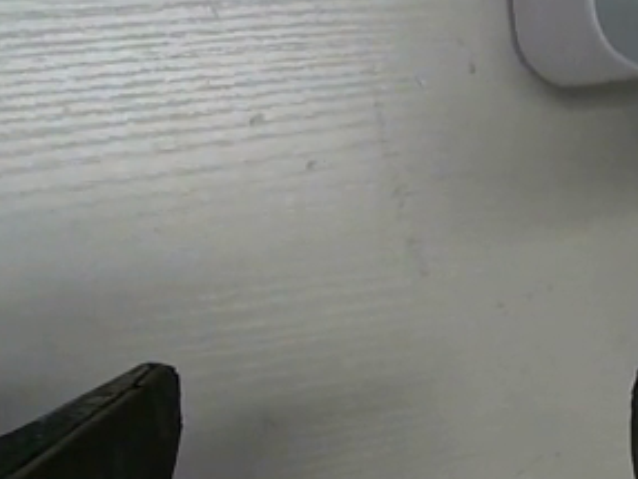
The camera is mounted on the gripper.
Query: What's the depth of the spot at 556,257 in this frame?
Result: 0.274 metres
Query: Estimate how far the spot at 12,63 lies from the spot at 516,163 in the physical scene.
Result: 0.143 metres
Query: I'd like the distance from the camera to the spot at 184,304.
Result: 0.242 metres
